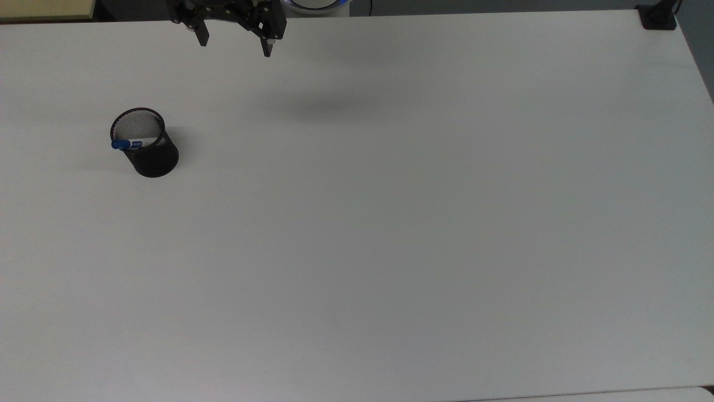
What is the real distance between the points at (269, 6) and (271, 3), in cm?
0.6
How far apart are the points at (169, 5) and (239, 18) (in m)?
0.094
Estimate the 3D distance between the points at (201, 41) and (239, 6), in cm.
10.7
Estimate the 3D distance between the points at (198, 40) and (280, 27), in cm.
13.2
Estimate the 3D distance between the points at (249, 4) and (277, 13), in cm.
3.6
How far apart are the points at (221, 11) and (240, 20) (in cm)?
2.6
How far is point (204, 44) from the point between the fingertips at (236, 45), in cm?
4.4
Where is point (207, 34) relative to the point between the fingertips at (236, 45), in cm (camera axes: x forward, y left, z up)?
0.0, 4.2, 1.5
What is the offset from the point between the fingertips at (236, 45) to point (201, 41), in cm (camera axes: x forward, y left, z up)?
-1.2, 4.6, 0.2
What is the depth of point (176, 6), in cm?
63.2
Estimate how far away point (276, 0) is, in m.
0.619
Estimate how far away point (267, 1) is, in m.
0.605
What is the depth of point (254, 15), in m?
0.643
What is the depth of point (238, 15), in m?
0.620
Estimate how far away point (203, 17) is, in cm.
63.5
